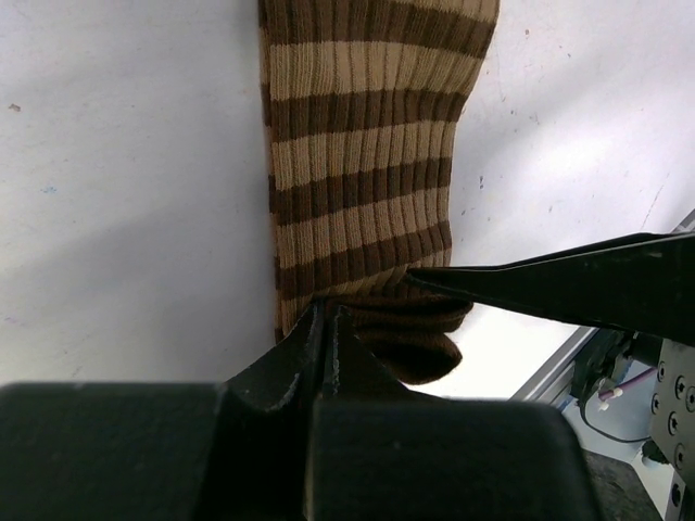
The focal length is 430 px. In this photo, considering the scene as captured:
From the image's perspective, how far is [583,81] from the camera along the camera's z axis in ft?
0.71

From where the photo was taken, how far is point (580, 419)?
1.371 feet

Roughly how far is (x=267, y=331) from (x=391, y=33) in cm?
10.3

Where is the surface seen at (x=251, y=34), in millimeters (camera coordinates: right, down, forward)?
(-24, -58, 107)

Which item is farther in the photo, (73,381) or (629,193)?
(629,193)

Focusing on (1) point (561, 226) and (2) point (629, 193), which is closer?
(1) point (561, 226)

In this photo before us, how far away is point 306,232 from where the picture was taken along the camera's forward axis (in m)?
0.13

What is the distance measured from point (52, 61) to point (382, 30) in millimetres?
87

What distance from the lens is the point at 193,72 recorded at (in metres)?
0.10

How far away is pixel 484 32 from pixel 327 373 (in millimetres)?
129

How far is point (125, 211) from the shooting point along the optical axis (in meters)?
0.10

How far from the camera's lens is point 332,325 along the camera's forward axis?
0.394 feet

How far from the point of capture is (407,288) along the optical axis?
0.517 ft

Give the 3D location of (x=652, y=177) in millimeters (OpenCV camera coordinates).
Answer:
(240, -67, 329)

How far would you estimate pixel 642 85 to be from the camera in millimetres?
261

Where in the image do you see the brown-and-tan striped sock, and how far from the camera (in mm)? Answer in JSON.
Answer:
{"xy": [359, 163], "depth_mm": 138}

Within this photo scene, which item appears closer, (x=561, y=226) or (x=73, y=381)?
(x=73, y=381)

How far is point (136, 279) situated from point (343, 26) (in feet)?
0.29
